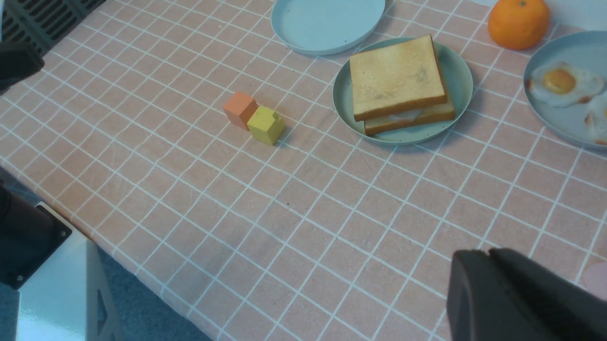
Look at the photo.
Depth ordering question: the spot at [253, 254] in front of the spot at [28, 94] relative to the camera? Yes
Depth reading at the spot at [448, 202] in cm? 51.2 centimetres
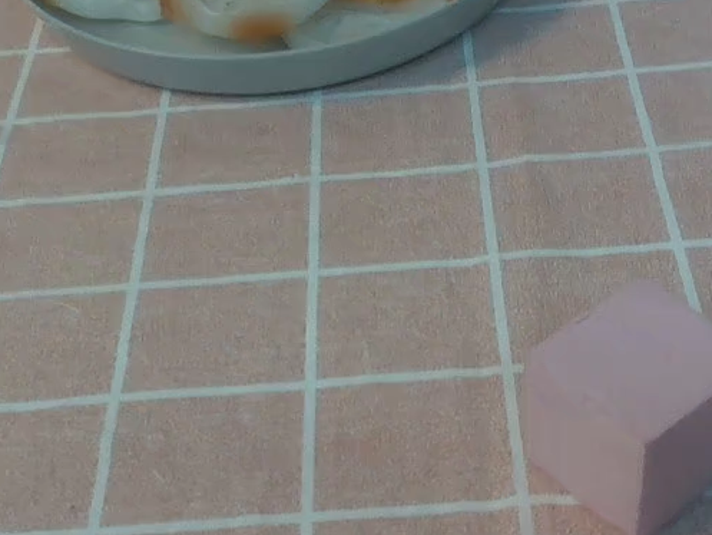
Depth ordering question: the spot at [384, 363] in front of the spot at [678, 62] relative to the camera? Yes
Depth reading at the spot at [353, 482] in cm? 29.0 centimetres
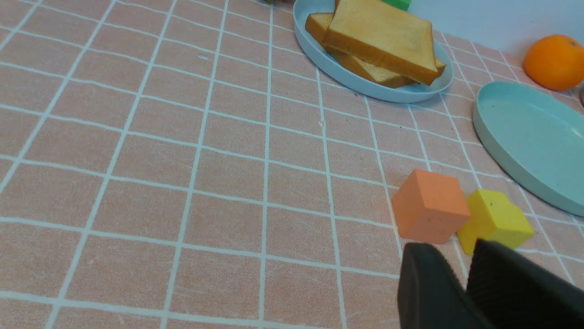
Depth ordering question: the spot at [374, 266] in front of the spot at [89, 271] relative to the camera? No
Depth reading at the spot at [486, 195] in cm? 29.5 centimetres
